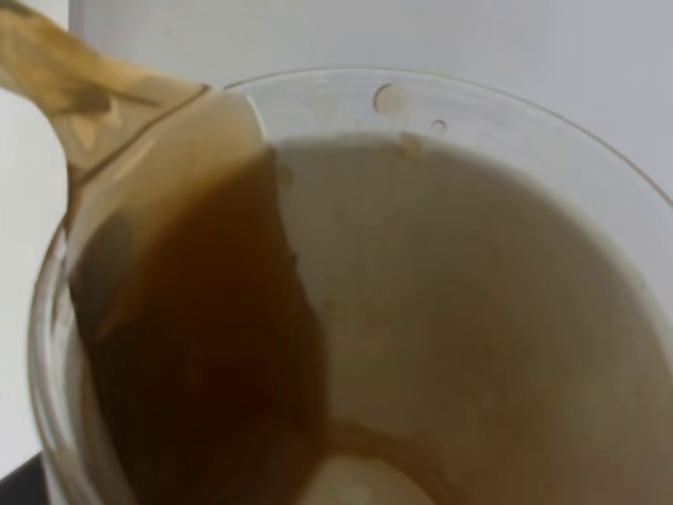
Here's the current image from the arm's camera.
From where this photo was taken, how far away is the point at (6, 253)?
That's 26.4 centimetres.
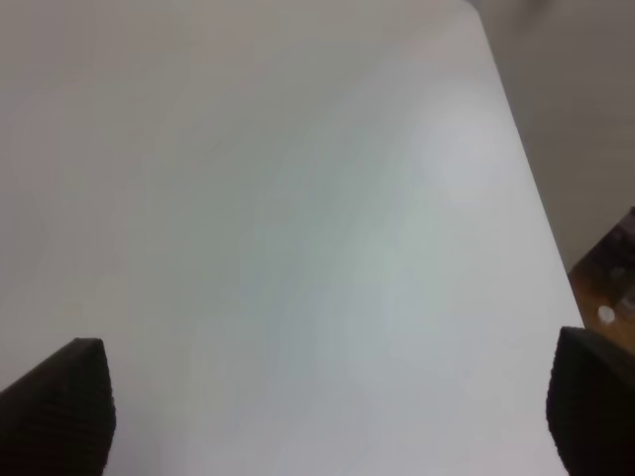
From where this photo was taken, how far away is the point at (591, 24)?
That's 66.2 centimetres.
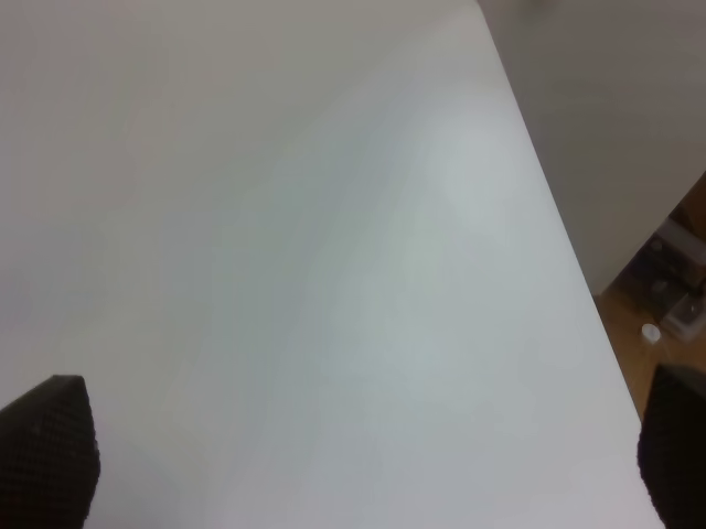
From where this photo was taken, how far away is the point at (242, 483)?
That's 31.0 centimetres.
